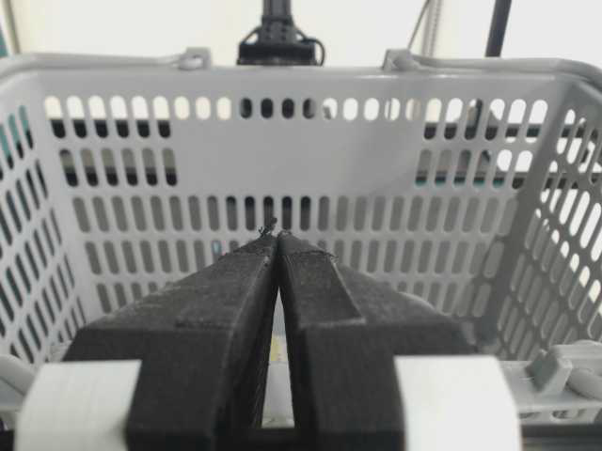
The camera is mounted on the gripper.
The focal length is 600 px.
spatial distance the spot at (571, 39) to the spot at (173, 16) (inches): 26.9
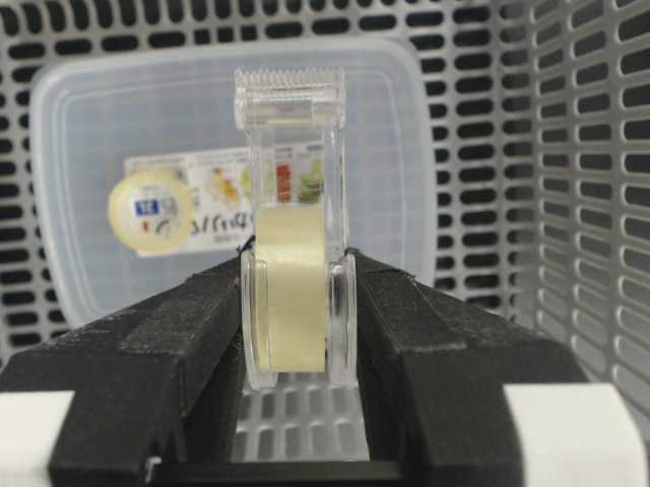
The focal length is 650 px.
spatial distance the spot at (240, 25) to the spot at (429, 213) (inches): 6.4
